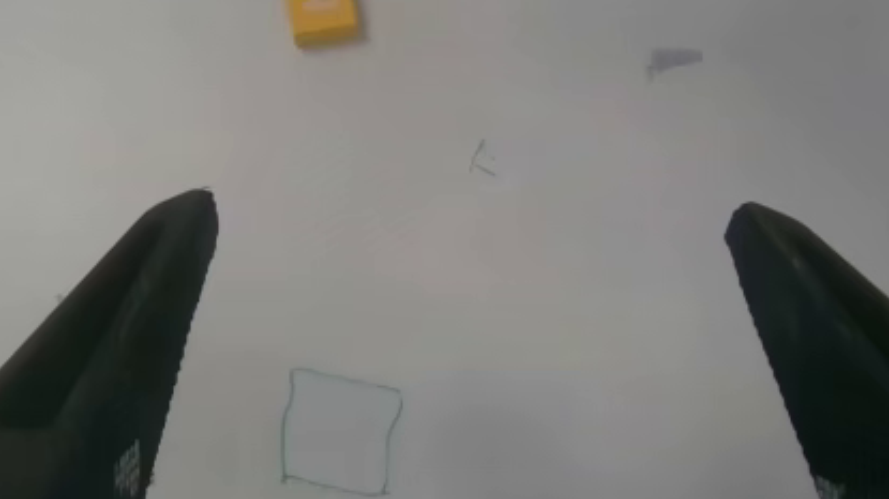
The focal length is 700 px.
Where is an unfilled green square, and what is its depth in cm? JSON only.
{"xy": [341, 433], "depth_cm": 30.5}
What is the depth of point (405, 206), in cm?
31.6
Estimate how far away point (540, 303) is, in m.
0.318
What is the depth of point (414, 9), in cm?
32.4
